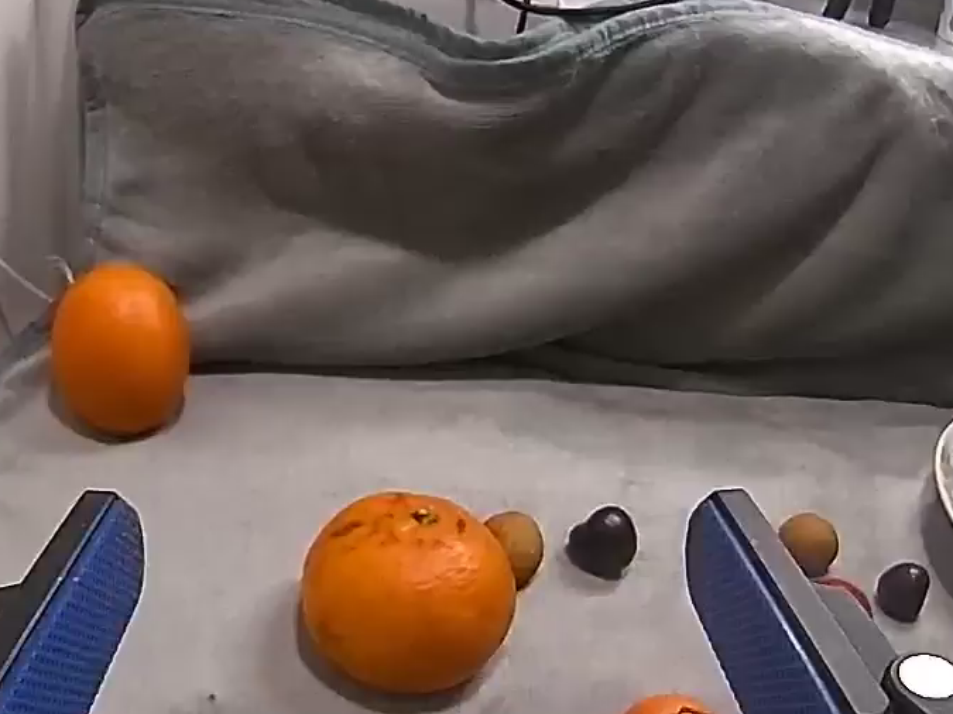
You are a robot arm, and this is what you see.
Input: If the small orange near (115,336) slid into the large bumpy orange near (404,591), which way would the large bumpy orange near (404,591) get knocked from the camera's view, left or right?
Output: Right
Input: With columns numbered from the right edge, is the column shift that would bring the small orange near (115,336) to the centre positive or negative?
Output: Negative
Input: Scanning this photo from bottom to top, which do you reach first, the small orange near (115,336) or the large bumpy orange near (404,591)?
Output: The large bumpy orange
